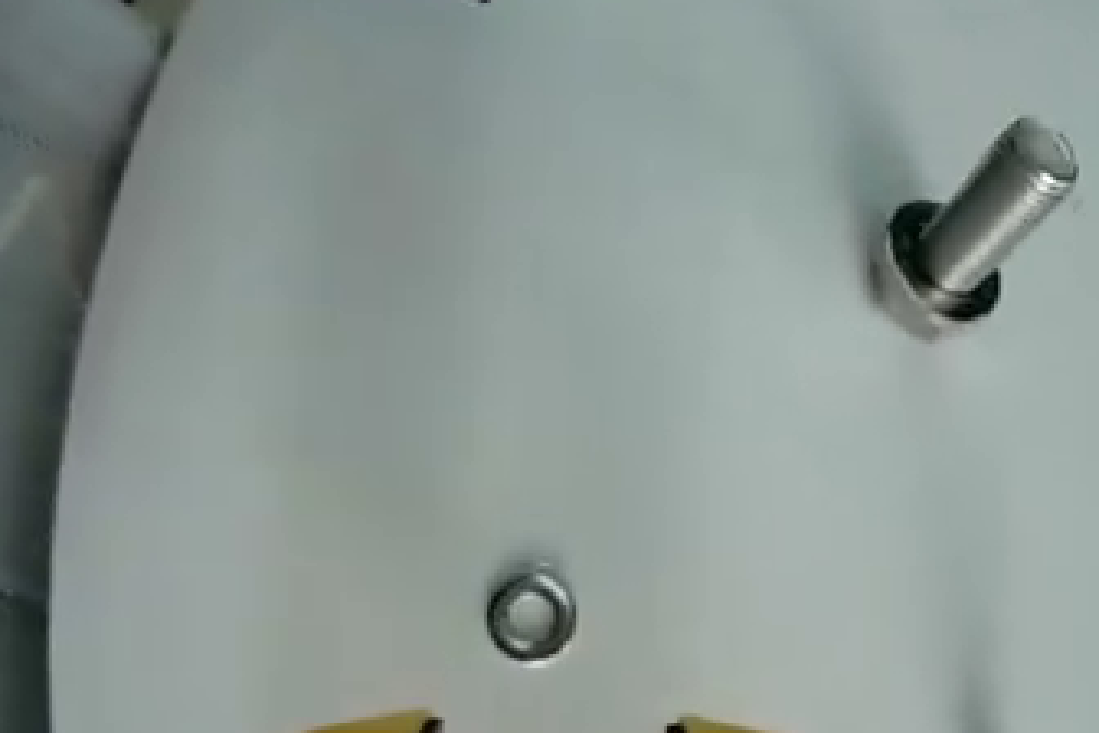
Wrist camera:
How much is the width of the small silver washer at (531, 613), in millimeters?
About 18 mm.
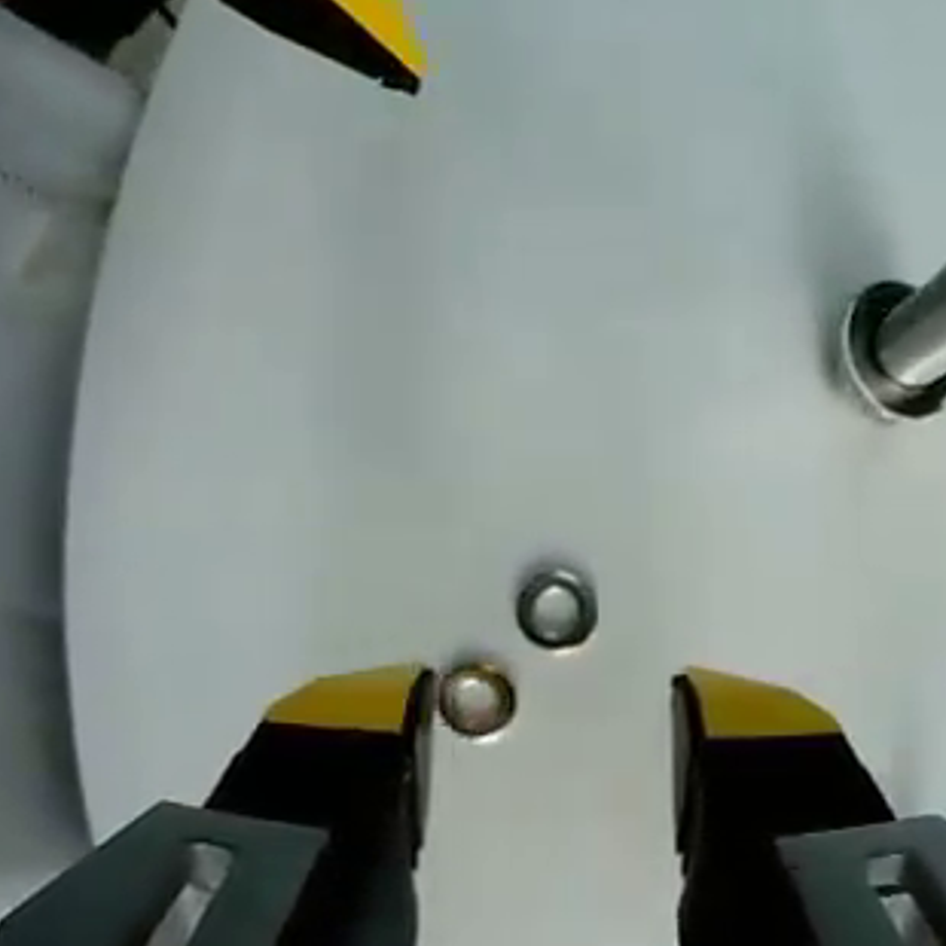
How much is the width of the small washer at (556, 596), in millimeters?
About 19 mm.
